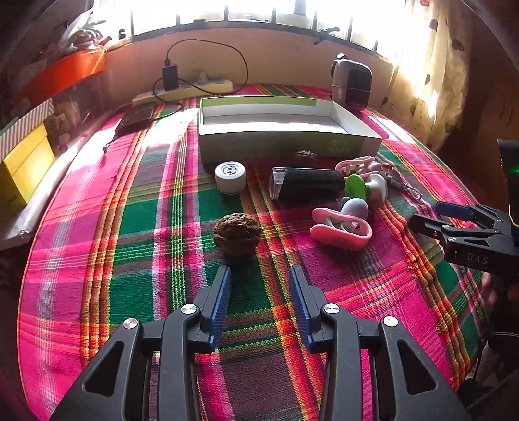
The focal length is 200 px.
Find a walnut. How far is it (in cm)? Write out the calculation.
Pixel: (236, 233)
Opposite edges: (214, 226), (258, 241)
Span in pixels = √((258 - 214)² + (241 - 226)²) = 46 px
True span ≈ 3.0 cm
Depth = focal length · true span / span in pixels = 200 · 3.0 / 46 = 13.0 cm
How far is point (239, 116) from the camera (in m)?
0.298
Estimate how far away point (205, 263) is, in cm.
13.3
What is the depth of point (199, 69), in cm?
44.5
